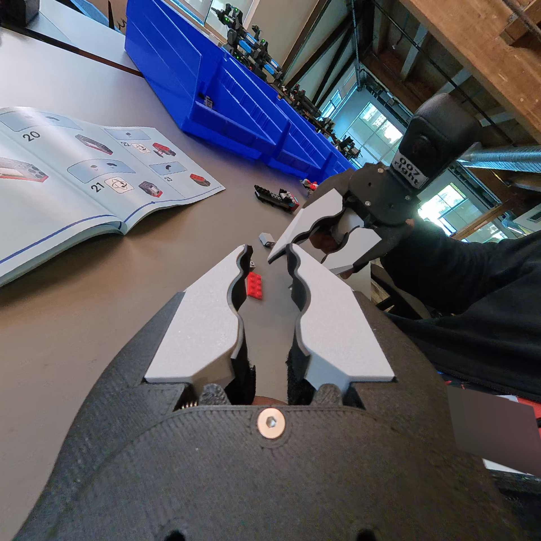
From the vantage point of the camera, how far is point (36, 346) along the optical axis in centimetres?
11.2

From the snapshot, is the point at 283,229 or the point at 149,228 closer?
the point at 149,228

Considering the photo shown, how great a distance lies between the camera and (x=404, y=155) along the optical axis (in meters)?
0.205

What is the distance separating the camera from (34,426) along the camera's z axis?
0.097m

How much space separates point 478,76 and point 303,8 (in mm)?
3058

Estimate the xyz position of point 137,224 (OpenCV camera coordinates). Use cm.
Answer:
(-11.6, -4.0, 19.8)

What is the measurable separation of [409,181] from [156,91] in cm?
43.4

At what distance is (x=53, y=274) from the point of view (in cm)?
13.7

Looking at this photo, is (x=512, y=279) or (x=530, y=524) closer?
(x=530, y=524)

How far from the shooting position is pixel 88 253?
157 millimetres

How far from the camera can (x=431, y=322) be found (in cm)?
32.2

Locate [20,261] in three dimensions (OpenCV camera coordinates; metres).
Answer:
(-0.127, -0.004, 0.115)

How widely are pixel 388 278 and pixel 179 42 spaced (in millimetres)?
615

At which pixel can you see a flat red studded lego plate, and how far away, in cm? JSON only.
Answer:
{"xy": [254, 285], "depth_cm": 23.5}

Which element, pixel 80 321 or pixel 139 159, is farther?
pixel 139 159

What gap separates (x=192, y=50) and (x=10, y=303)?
1.226ft

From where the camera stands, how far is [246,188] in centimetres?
38.7

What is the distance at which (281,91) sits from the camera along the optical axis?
3518 mm

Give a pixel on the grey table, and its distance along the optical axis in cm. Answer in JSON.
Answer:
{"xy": [88, 322], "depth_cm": 13.2}
